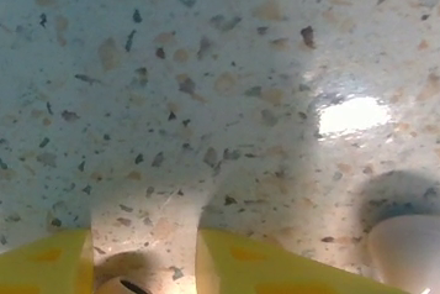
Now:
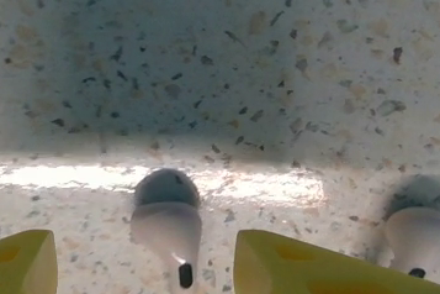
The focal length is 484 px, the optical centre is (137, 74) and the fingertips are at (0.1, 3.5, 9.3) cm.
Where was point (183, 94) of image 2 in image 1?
[60, 160]
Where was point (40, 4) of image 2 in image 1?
out of view
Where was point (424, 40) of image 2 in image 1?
[337, 7]
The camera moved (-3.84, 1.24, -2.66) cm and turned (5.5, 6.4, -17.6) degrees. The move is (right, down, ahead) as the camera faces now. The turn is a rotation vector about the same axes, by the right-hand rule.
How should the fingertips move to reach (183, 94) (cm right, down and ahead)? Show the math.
In image 1: (60, 160)
Lens distortion: small
With the camera's turn undone = (60, 160) rotated by (-5.5, -6.4, 17.6) degrees = (-29, 174)
Parallax in x = -29 − 183 = -212 px
Pixels from centre = -29 − 137 = -166 px
Depth = (focal length × move right − pixels from centre × move ahead) / parallax = (484 × (-3.84) − (-166) × (-2.66)) / (-212) = (-1858.56 − 441.56) / (-212) = -2300.12 / (-212) = 10.8 cm
Right of the camera = (x − centre x) × depth / focal length = (183 − 137) × 10.8 / 484 = 1.0 cm
Down from the camera = (y − centre y) × depth / focal length = (94 − 74) × 10.8 / 484 = 0.4 cm
From the fingertips = (right, down, depth) − fingertips = (1.0, 0.4, 10.8) − (0.1, 3.5, 9.3) = (0.9, -3.1, 1.5) cm
Between the fingers? no
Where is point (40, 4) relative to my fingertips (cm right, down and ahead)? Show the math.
In image 1: out of view, so can't triangulate
Estimated depth ≈ 10.5 cm
Right of the camera = (x − centre x) × depth / focal length = (40 − 137) × 10.5 / 484 = -2.1 cm
Down from the camera = (y − centre y) × depth / focal length = (4 − 74) × 10.5 / 484 = -1.5 cm
From the fingertips = (right, down, depth) − fingertips = (-2.1, -1.5, 10.5) − (0.1, 3.5, 9.3) = (-2.2, -5.0, 1.2) cm
Between the fingers? no
